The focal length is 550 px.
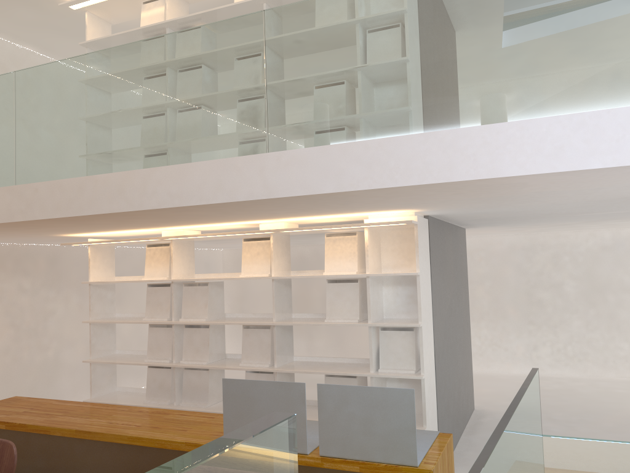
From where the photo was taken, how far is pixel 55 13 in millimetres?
4997

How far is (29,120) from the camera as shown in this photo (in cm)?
344

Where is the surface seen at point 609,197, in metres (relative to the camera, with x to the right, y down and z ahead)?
(1.68, -0.22, 3.11)

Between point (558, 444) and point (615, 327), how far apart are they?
17.3 ft

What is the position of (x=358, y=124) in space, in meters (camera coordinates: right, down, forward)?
(0.20, -0.53, 2.58)

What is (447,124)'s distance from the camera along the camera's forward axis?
2.41m

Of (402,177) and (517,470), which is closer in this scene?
(517,470)

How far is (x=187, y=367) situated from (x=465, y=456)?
2236mm

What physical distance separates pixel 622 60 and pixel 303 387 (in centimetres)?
193

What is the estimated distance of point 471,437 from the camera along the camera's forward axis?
462 cm

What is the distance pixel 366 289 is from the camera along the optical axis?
392 centimetres

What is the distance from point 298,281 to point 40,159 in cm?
537

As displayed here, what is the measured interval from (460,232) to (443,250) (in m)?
1.00

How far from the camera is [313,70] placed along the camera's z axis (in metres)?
2.68

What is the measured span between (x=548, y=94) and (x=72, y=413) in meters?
3.27

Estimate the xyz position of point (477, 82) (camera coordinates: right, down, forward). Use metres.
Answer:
(0.70, -0.67, 2.37)

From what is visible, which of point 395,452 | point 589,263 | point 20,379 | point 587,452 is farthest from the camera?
point 589,263

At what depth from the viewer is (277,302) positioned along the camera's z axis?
4.02 meters

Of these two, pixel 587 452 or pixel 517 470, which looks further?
pixel 587 452

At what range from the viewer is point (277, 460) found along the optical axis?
1.52 ft

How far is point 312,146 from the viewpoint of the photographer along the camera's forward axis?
267 centimetres

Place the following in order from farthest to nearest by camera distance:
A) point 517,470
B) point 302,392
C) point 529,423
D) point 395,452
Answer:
point 302,392, point 395,452, point 529,423, point 517,470
